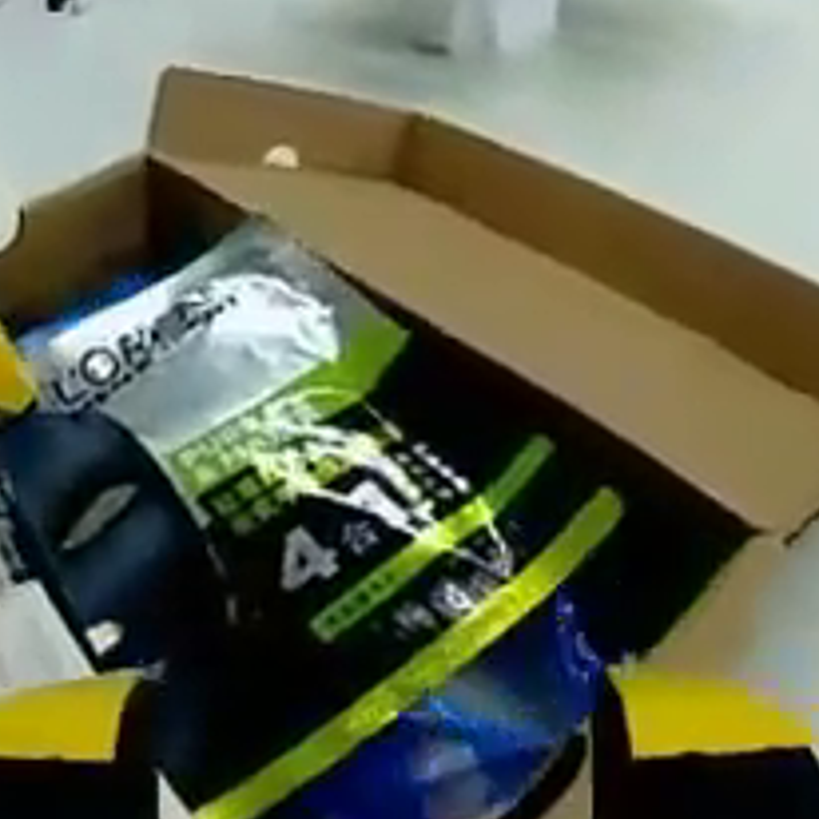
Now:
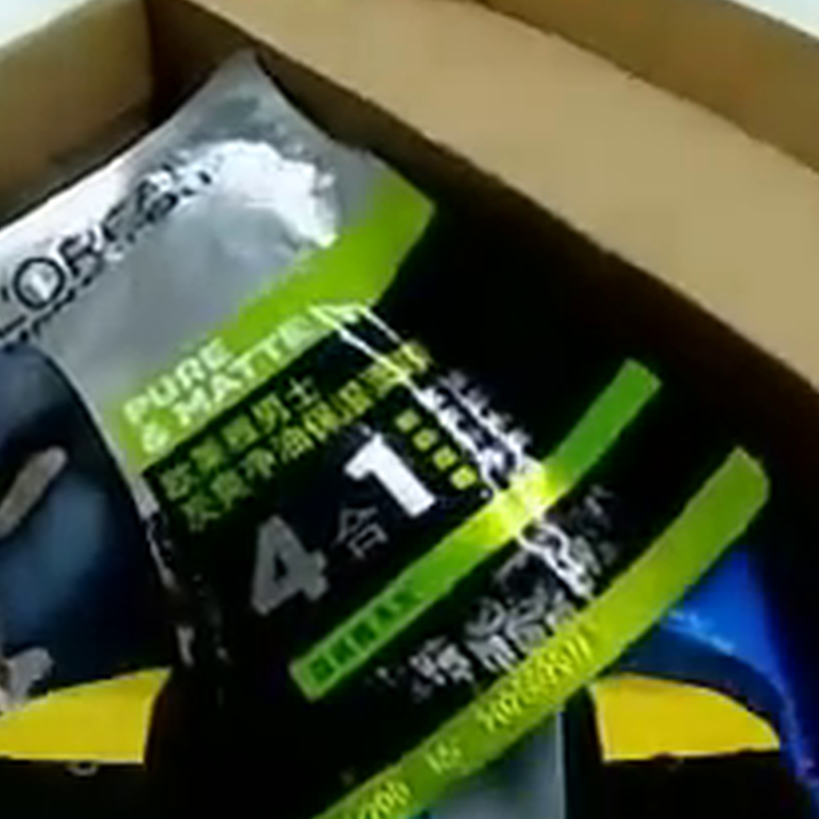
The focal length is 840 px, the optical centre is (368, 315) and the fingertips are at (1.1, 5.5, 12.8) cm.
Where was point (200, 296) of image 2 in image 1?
[234, 384]
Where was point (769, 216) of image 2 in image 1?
[611, 339]
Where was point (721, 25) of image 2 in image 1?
[583, 201]
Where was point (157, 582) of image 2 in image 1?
[211, 570]
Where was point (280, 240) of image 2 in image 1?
[295, 351]
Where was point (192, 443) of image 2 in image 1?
[234, 479]
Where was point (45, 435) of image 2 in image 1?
[118, 473]
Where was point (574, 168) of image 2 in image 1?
[472, 306]
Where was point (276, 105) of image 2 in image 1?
[288, 253]
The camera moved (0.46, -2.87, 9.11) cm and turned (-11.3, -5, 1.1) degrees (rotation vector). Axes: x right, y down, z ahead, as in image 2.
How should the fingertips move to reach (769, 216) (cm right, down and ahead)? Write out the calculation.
Match in image 1: (611, 339)
Lens distortion: too large to triangulate
Estimated depth ≈ 17.5 cm
Right of the camera ≈ 9.1 cm
Down from the camera ≈ -2.2 cm
From the fingertips = (right, down, depth) - fingertips = (9.1, -2.2, 17.5) - (1.1, 5.5, 12.8) = (8.0, -7.7, 4.7) cm
Would the fingertips close on that exact spot? no
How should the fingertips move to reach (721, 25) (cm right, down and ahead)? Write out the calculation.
Match in image 1: (583, 201)
Lens distortion: too large to triangulate
Estimated depth ≈ 25.1 cm
Right of the camera ≈ 11.8 cm
Down from the camera ≈ -9.7 cm
From the fingertips = (right, down, depth) - fingertips = (11.8, -9.7, 25.1) - (1.1, 5.5, 12.8) = (10.7, -15.2, 12.3) cm
Would the fingertips close on that exact spot? no
